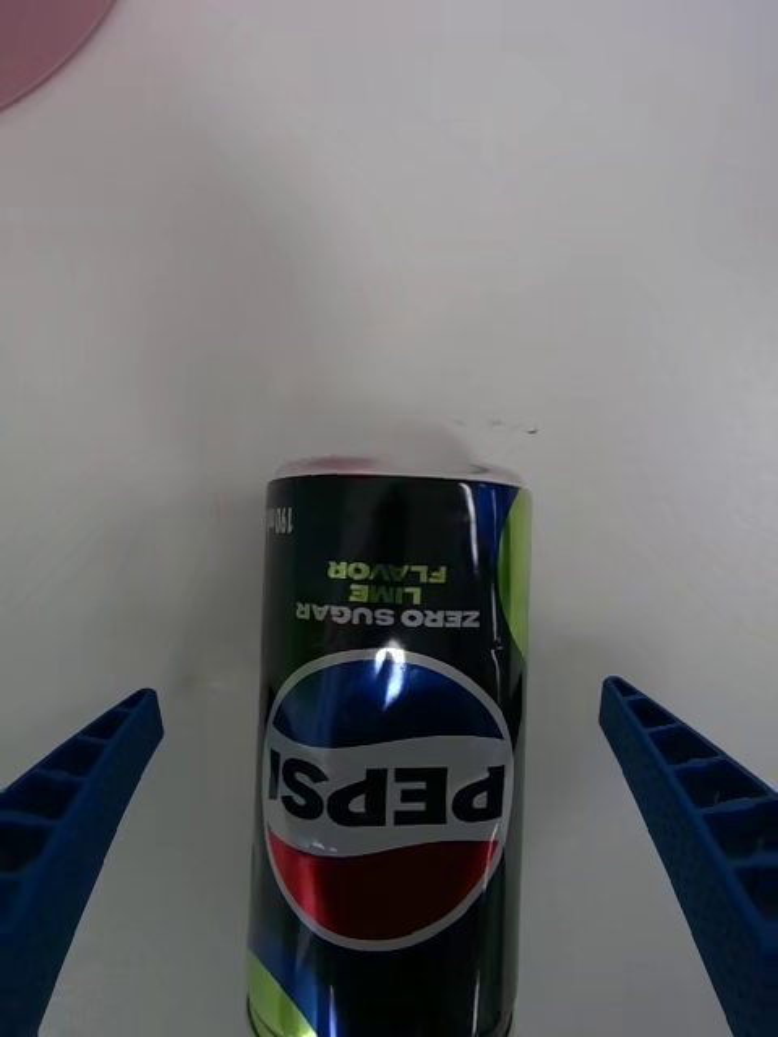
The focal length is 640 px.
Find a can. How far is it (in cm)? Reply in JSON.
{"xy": [388, 859], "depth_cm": 10.1}
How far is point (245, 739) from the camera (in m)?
0.145
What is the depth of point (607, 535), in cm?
15.6
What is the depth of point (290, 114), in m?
0.156
